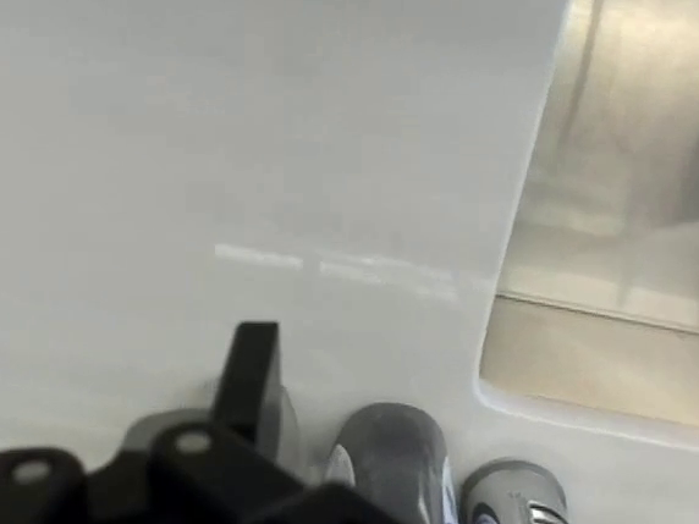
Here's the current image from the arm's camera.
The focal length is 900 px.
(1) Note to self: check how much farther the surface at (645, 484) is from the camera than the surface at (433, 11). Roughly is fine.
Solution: The surface at (645, 484) is farther by 5 centimeters.
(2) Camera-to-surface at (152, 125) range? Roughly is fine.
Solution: Close to 35 centimeters.
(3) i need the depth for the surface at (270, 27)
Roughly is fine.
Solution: Roughly 34 centimeters.
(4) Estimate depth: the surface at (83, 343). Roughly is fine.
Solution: It's 38 centimeters away.
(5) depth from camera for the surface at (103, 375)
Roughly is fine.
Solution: About 38 centimeters.
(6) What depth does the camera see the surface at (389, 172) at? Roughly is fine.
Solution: Around 35 centimeters.
